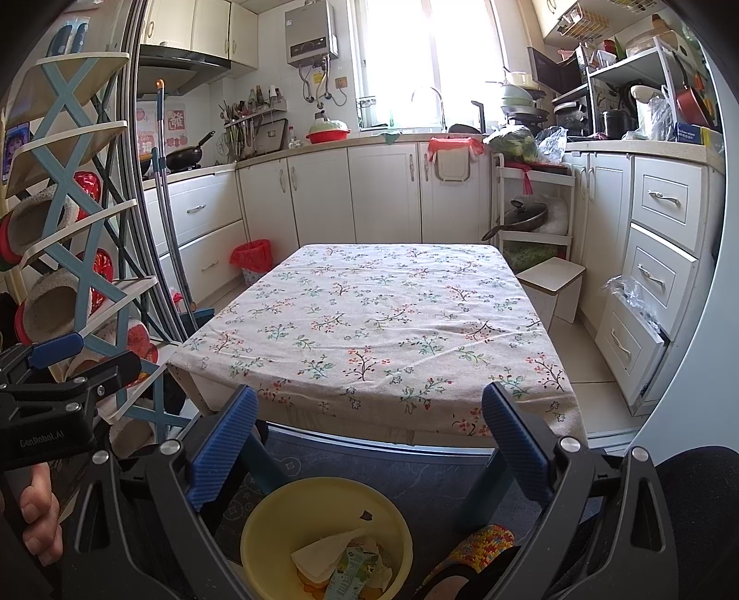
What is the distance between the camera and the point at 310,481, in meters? 0.343 meters or so.
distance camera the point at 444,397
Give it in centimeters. Maybe 24.7 centimeters.
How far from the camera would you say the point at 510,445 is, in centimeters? 8.0 centimeters, roughly.
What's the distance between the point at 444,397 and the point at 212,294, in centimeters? 155.3 centimeters or so.
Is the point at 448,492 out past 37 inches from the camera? Nope
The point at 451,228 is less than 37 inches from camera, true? Nope
